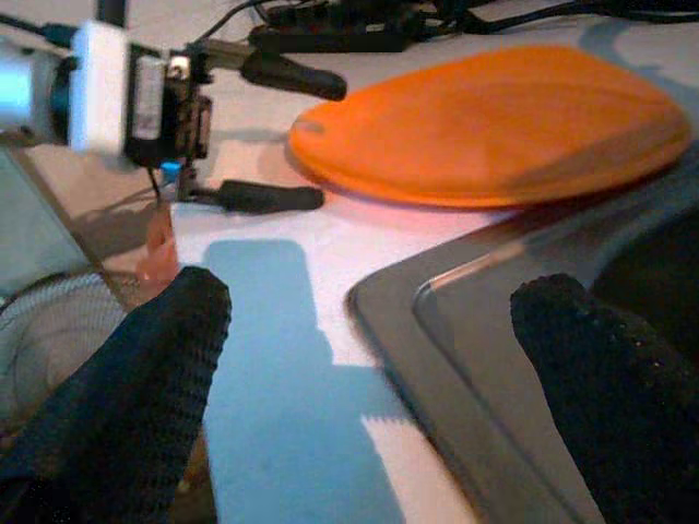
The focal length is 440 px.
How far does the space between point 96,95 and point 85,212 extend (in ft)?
2.612

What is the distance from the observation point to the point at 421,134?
30.9cm

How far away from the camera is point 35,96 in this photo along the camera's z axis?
0.683 ft

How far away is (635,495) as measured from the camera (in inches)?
2.50

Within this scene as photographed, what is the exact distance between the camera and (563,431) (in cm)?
8.2

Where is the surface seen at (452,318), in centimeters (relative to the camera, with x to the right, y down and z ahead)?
(4.1, 2.5, 17.4)

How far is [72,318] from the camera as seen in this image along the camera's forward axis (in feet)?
2.671

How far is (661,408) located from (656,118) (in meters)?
0.250

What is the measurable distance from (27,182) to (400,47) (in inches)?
29.27

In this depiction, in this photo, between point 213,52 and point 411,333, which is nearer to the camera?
point 411,333

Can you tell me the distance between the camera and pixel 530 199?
0.698ft

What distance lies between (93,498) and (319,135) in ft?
0.959

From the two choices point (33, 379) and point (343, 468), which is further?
point (33, 379)

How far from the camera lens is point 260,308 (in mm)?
207

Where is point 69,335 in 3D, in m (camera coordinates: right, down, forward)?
(-0.501, 0.146, 0.779)

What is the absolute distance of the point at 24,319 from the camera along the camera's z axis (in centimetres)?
84.1

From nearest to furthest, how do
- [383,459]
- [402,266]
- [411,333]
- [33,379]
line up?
1. [383,459]
2. [411,333]
3. [402,266]
4. [33,379]

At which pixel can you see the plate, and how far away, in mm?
[492, 121], 300 mm
